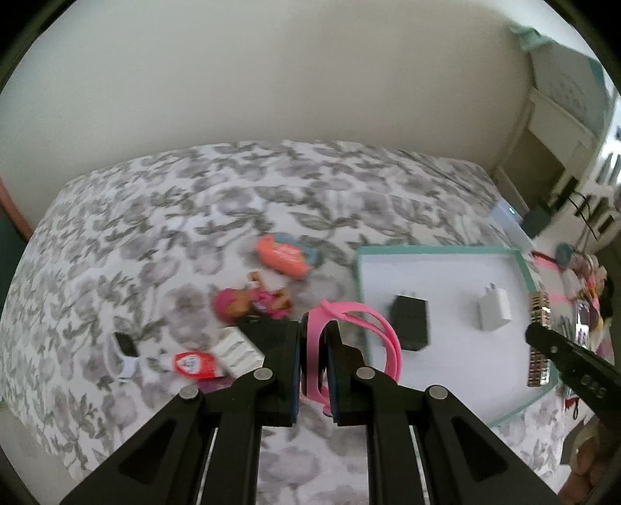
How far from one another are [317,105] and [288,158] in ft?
0.476

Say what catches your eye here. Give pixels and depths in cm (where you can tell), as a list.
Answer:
- black charger (410, 321): 22.2 cm
- floral bedspread (155, 218): 33.2 cm
- orange toy (281, 258): 27.1 cm
- pink watch band (360, 329)
- red-capped tube (191, 365): 20.3 cm
- teal-rimmed white tray (438, 251): 27.8 cm

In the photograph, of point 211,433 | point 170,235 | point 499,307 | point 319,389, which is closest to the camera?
point 211,433

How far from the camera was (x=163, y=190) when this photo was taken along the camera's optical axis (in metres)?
0.370

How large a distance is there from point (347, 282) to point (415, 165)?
1.027ft

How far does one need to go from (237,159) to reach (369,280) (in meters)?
0.331

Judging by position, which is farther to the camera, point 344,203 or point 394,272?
point 344,203

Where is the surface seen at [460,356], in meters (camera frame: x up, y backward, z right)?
(-0.104, -0.226, 0.177)

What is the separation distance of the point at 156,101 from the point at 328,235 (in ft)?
1.667

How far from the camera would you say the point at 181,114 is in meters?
0.403

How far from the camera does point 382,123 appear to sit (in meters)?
0.437

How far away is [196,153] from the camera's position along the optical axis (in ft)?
1.409

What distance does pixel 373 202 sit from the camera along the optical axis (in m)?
0.339

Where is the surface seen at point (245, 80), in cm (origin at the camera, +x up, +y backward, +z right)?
(37.8, -36.2, -12.9)

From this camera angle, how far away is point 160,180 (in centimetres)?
38.7

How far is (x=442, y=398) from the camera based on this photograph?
0.198 feet

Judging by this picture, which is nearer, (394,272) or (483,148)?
(394,272)

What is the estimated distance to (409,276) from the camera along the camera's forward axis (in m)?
0.280
